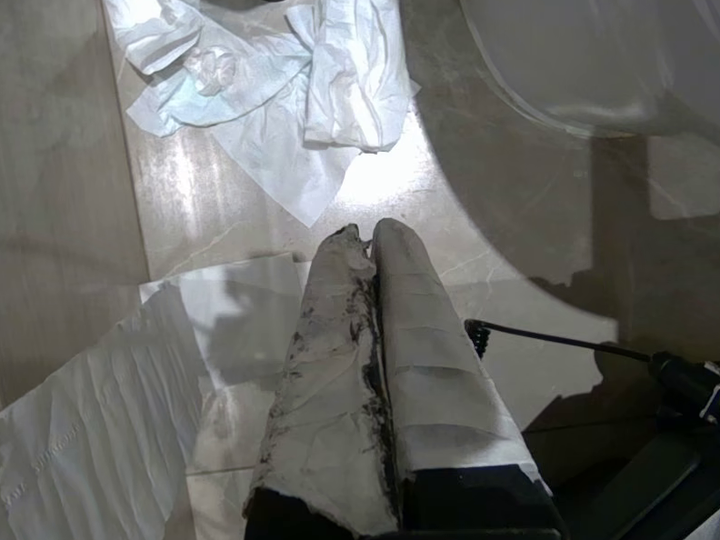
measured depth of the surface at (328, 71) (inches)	22.0
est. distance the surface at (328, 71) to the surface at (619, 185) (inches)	12.6
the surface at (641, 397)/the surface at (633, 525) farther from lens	surface at (641, 397)
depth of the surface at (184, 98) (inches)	23.1
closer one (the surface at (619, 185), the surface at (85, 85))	surface at (85, 85)
